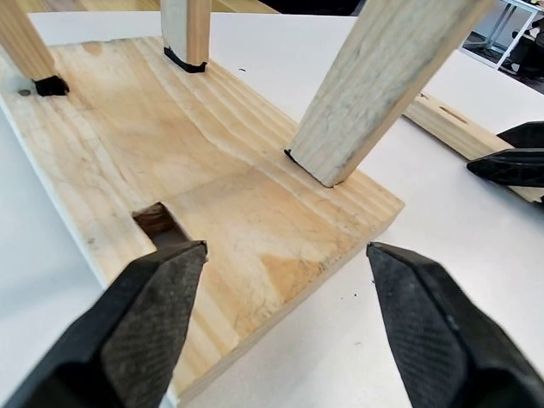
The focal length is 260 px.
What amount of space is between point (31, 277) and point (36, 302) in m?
0.012

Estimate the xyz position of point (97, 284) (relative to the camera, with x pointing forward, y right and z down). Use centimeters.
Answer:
(11.4, -7.6, 3.5)

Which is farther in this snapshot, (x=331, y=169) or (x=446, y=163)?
(x=446, y=163)

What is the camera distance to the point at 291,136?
0.639 ft

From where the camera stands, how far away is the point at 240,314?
0.337ft

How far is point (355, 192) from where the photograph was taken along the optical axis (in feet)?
0.548

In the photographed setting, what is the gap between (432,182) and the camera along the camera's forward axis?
0.224 meters

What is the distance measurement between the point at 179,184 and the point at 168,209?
0.018 m

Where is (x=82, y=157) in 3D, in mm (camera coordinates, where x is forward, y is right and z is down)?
(142, -99, -24)

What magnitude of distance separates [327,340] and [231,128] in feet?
0.479

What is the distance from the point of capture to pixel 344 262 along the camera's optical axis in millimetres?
144

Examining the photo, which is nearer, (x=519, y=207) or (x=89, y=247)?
(x=89, y=247)

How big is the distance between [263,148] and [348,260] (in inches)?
3.59

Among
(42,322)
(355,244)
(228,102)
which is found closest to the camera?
(42,322)

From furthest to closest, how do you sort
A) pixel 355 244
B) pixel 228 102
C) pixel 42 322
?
pixel 228 102 → pixel 355 244 → pixel 42 322

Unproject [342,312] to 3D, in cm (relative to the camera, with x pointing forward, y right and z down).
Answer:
(12.6, 3.5, 5.4)

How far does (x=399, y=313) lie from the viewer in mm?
71

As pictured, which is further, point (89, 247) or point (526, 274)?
point (526, 274)

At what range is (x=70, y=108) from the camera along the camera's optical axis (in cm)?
16.7

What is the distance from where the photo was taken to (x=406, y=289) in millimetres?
68

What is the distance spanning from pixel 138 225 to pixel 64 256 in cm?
3.4

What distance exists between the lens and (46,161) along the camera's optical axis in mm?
136

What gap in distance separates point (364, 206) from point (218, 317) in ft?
0.352
